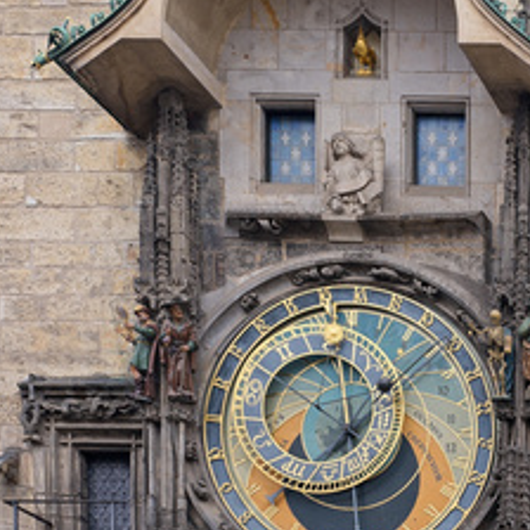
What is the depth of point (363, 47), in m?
25.34
